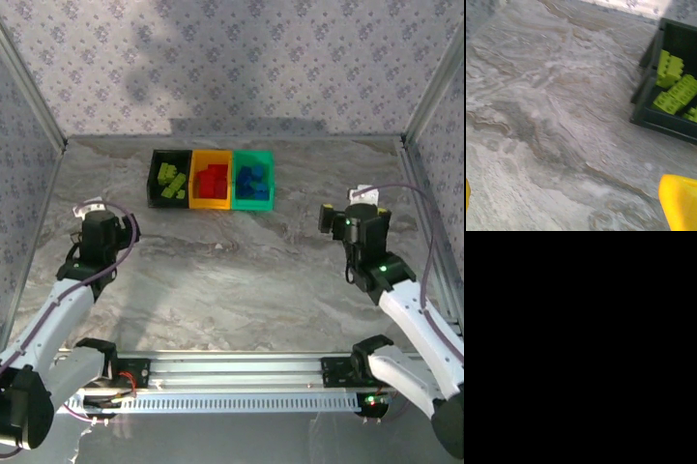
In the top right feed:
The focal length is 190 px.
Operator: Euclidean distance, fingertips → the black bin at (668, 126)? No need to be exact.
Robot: 0.21 metres
